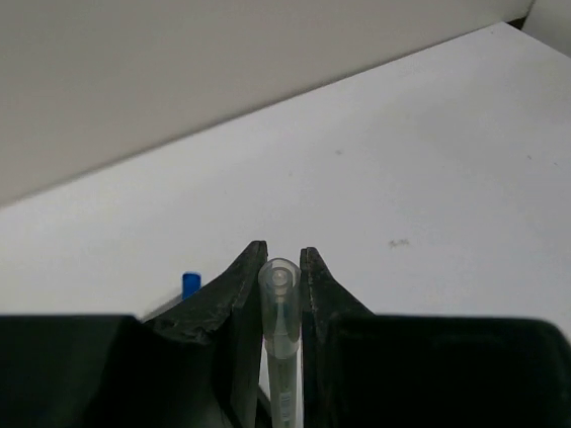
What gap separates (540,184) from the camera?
53.3 cm

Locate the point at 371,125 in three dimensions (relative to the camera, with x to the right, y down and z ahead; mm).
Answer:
(133, -137, 612)

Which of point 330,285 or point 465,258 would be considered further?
point 465,258

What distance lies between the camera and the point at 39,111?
1.512 ft

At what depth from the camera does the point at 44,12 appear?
0.39m

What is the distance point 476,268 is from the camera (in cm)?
45.7

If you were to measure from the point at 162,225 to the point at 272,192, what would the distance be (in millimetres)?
147

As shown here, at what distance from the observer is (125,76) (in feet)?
1.58

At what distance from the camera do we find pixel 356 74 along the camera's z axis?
0.69 meters

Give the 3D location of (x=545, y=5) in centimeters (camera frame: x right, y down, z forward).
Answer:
(52.7, -42.3, 77.7)

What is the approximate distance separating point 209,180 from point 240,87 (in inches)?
5.88

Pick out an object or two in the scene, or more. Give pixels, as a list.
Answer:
- clear pen (278, 308)

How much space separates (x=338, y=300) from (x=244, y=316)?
2.2 centimetres

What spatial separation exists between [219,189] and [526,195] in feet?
1.36

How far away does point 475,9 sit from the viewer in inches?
28.84

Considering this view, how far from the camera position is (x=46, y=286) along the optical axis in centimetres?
45.7

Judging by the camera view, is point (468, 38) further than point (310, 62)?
Yes
